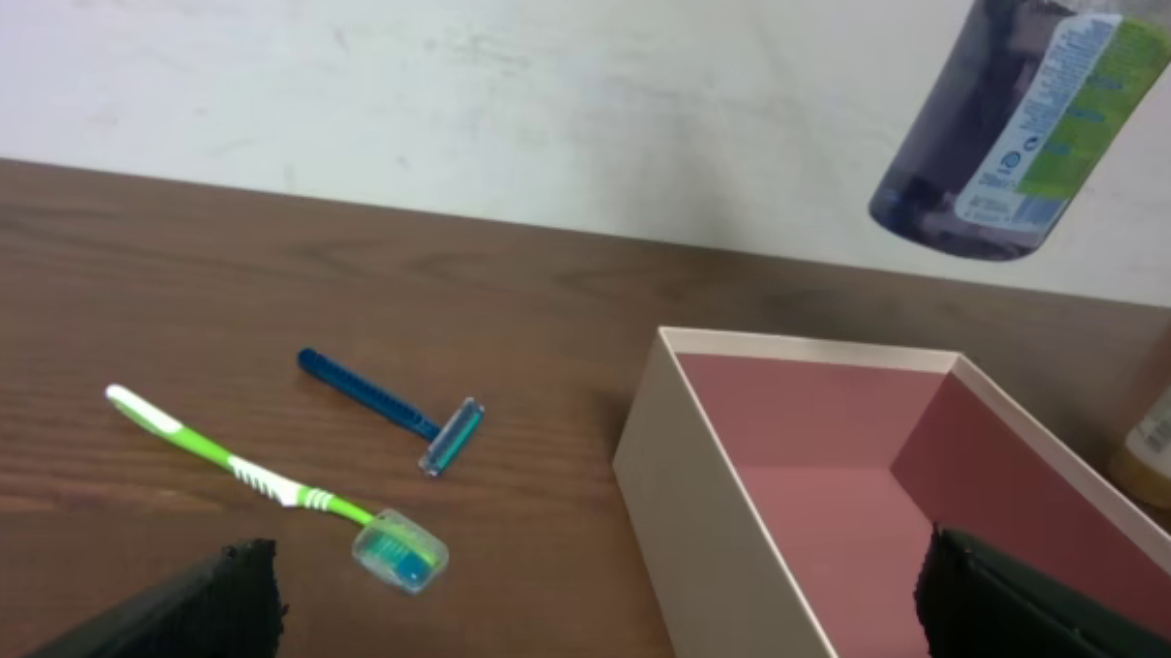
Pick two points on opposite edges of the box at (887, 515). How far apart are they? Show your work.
Real span ≈ 22.2 cm
Opposite edges: (632, 515), (1145, 515)
Apparent span = 1145 − 632 = 513 px
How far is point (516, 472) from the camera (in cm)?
35.8
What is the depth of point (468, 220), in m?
0.614
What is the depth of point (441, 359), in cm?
42.8
